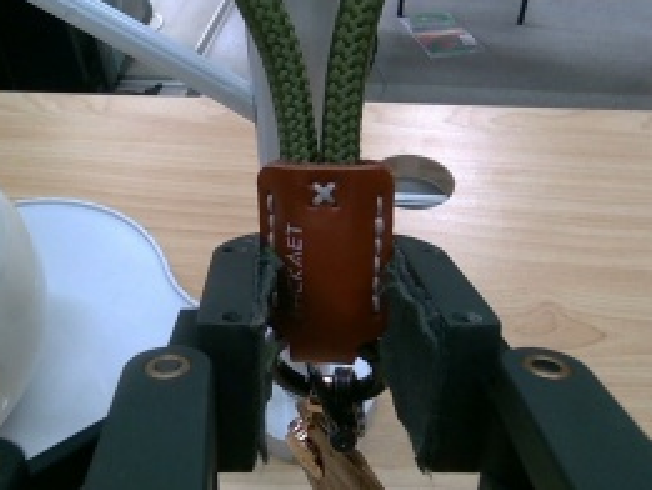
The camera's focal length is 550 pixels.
If you stretched a string from pixel column 161, row 113 straight to pixel column 81, row 116, how long would it be? Use a full sentence. The 3D distance between pixel column 161, row 113 and pixel column 81, row 116 comes to 5.8 centimetres.
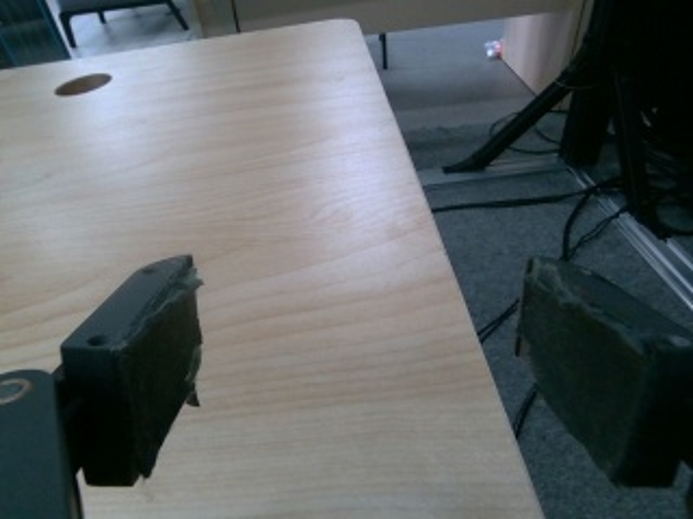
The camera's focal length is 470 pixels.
If you stretched a string from pixel column 490, row 245 straight to pixel column 44, row 215, how long would it be? Use a full sentence. The 3D distance between pixel column 490, row 245 and pixel column 44, row 215 comes to 106.0 centimetres.
